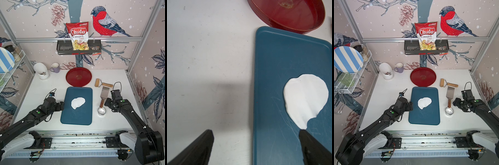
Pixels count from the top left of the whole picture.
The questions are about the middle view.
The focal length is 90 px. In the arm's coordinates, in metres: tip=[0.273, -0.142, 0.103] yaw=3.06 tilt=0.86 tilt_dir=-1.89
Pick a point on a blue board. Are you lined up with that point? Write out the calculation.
Blue board: pixel (283, 50)
Going straight down, the gripper lands at: (244, 125)
Error right in the picture ≈ 0.101 m
Error up in the picture ≈ 0.178 m
Picture right, in the arm's axes = (cos(yaw), sin(yaw)) = (cos(3.06), sin(3.06)) = (-0.997, 0.082)
Picture up, in the arm's axes = (-sin(yaw), cos(yaw)) = (-0.082, -0.997)
Move = error right × picture right + error up × picture up = 0.101 × (-0.997, 0.082) + 0.178 × (-0.082, -0.997) = (-0.115, -0.169) m
Target = tip + move = (0.273, -0.142) + (-0.115, -0.169) = (0.158, -0.311) m
Length of the move = √((-0.115)² + (-0.169)²) = 0.204 m
Lined up (within 0.02 m)? 0.204 ≥ 0.02, so no
